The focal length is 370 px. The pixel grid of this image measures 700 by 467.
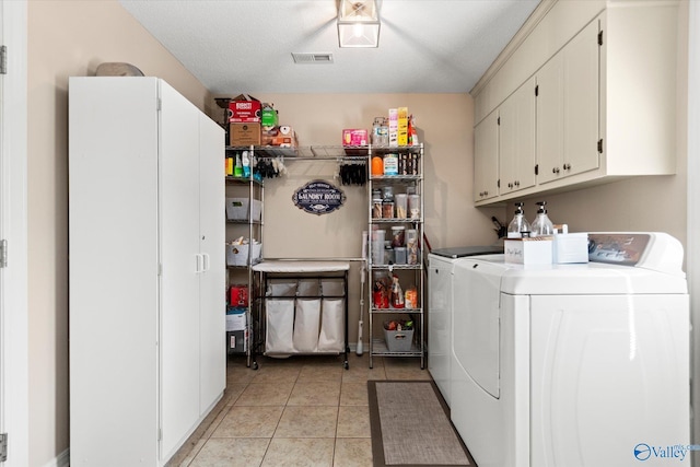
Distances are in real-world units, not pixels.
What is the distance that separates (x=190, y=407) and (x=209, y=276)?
77 centimetres

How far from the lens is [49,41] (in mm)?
1770

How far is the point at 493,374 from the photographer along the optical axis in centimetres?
162

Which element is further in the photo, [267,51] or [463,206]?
[463,206]

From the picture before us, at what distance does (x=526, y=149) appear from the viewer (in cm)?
255

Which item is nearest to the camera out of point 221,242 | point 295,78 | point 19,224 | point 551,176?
point 19,224

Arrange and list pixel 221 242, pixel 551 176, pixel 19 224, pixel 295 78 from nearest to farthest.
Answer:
1. pixel 19 224
2. pixel 551 176
3. pixel 221 242
4. pixel 295 78

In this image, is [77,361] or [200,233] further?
[200,233]

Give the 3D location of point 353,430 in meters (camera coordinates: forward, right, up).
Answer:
(2.25, 0.02, -1.20)

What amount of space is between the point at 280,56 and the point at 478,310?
2.40 m

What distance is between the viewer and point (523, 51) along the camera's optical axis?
254 centimetres

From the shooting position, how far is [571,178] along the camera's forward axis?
202 centimetres

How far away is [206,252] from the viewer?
2.36m

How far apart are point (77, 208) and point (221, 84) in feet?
6.96

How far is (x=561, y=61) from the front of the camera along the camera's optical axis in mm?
2078

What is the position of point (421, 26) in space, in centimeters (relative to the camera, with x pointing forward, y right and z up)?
(248, 48, 138)

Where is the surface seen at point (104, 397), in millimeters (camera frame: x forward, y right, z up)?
(1781, -1180, -789)

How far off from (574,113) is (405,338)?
2.16 metres

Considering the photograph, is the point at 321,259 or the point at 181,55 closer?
the point at 181,55

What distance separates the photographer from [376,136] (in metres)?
3.30

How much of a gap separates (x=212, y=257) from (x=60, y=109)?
1125 millimetres

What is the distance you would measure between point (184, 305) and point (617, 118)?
7.79 ft

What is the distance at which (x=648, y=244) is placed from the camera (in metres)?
1.54
